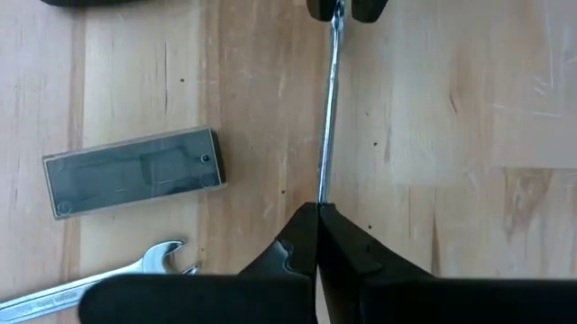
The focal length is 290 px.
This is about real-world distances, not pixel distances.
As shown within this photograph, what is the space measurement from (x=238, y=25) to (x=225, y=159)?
0.190ft

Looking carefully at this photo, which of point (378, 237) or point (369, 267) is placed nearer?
point (369, 267)

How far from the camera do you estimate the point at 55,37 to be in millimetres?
123

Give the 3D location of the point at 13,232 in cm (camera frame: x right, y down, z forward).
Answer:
(-11.8, 2.9, 12.3)

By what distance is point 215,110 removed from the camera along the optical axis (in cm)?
12.5

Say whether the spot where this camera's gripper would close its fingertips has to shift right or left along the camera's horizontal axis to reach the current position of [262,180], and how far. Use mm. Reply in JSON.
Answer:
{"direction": "left", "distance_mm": 22}

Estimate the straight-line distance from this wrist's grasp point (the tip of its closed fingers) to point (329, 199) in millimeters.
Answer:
18

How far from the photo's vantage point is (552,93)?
126 mm

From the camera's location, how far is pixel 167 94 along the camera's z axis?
0.124 m

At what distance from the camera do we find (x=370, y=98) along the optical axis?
126mm

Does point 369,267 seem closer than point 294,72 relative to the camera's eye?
Yes

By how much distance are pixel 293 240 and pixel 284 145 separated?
0.195 ft

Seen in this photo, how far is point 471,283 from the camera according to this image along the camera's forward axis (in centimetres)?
3.4

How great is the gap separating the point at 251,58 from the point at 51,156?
8.8 cm

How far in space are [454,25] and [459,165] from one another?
0.200ft

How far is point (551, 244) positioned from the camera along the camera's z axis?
0.127m

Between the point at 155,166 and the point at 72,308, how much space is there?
0.074 meters

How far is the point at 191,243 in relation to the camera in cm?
12.5

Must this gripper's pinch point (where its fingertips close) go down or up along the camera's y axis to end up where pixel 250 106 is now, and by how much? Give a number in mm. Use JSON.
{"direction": "up", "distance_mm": 43}

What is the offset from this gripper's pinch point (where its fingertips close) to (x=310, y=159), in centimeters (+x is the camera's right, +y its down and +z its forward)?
(-0.1, -2.0, 1.6)

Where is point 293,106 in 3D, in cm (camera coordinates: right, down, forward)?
(0.2, -2.5, 12.5)

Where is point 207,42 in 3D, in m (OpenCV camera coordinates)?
(-0.035, -0.052, 0.124)

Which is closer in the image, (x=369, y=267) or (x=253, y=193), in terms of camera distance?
(x=369, y=267)

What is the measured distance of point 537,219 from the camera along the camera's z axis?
127 mm

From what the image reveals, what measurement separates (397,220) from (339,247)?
0.064 m
